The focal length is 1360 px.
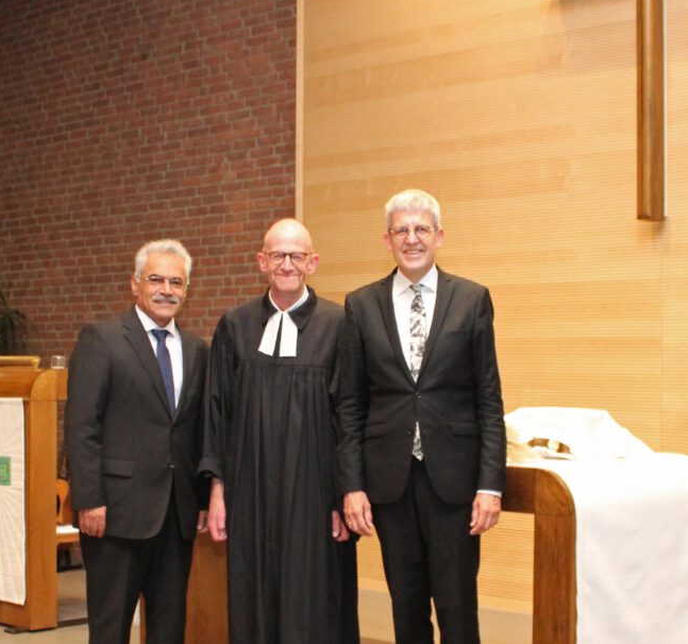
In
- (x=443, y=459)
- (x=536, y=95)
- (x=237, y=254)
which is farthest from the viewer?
(x=237, y=254)

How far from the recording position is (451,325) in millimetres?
3790

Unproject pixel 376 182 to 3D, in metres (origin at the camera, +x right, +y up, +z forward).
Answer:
(0.17, 0.72, 6.99)

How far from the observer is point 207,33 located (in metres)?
8.08

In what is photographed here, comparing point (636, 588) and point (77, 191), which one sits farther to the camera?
point (77, 191)

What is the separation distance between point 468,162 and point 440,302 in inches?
112

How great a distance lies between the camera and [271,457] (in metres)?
3.96

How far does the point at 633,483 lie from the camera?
4.08 metres

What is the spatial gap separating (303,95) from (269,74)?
384mm

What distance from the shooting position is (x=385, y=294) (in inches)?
154

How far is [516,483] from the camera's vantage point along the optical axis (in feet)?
13.1

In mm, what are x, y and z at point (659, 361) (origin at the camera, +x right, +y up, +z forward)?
(1354, -171, 5822)

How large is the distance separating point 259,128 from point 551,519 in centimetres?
432

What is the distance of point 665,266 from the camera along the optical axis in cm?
580

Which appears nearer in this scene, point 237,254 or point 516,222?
point 516,222

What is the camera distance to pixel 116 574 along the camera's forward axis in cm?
407

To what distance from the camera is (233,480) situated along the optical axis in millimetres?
4023

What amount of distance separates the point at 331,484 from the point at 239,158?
13.7ft

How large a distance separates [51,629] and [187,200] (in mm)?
3051

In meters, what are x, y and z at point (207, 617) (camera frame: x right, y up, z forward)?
(-0.53, -1.14, 5.27)

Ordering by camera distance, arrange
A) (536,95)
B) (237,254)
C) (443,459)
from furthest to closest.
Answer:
(237,254)
(536,95)
(443,459)

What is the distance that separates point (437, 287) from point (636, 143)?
2.34 meters

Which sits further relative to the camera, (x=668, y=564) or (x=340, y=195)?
(x=340, y=195)
